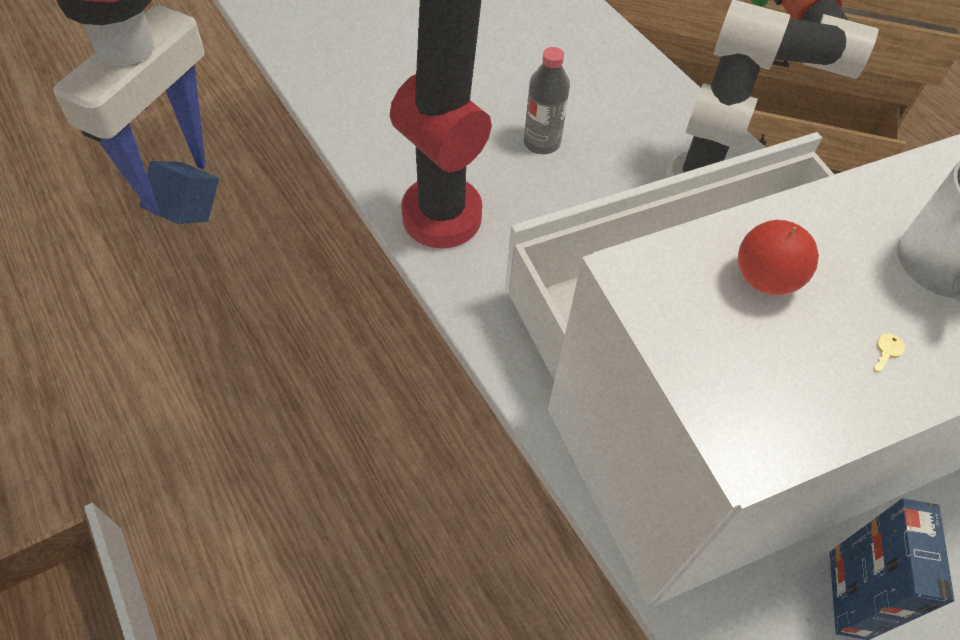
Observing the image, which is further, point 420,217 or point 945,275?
point 420,217

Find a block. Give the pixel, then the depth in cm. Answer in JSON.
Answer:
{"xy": [181, 191], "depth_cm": 75.8}

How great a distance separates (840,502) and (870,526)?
5.8cm

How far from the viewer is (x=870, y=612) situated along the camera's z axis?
31.12 inches

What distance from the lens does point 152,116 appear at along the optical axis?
7.593 feet

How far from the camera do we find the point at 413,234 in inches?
44.40

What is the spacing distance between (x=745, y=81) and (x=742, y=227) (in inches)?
14.85

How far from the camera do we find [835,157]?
7.296 ft

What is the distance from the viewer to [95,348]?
1886 mm

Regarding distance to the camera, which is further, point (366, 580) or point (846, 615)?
point (366, 580)

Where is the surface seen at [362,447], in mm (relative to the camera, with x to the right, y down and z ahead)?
(-263, 286, 1768)

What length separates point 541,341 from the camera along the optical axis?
39.64 inches

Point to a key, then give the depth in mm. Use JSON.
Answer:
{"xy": [888, 349], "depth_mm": 685}

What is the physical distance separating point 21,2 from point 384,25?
1850mm

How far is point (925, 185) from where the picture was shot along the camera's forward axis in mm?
797

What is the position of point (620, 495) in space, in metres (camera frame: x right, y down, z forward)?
(0.150, 0.187, 0.842)

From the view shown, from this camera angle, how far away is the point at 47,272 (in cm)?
200.1

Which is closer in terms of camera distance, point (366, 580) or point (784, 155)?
point (784, 155)

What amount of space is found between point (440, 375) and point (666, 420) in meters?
1.23
